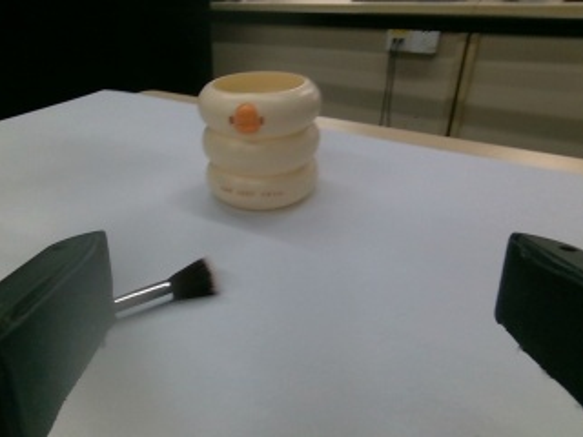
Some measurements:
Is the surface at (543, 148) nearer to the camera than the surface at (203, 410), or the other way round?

surface at (203, 410)

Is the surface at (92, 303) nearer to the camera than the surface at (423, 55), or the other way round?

surface at (92, 303)

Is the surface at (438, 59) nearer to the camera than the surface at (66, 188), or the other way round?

surface at (66, 188)

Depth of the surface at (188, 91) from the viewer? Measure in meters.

1.50

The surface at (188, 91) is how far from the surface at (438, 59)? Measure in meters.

0.93

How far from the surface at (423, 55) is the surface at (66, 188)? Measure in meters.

1.40

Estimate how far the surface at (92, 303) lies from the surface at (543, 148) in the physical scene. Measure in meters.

1.67

